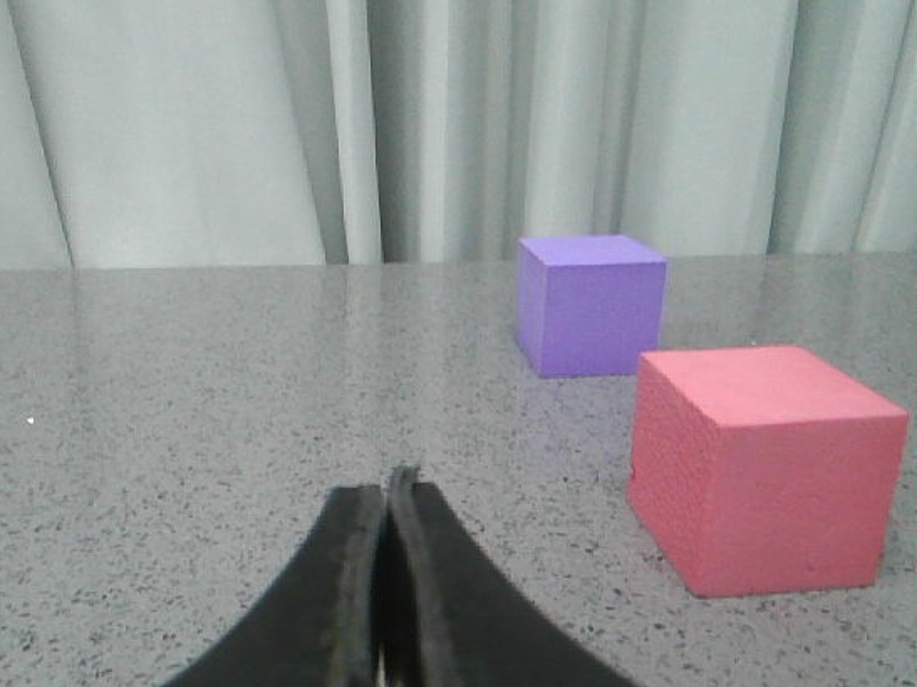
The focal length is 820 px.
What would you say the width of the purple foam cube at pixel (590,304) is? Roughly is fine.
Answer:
0.08 m
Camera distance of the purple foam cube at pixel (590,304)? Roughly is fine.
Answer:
0.41 m
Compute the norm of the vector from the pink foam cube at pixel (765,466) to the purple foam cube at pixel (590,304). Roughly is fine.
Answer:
0.18 m
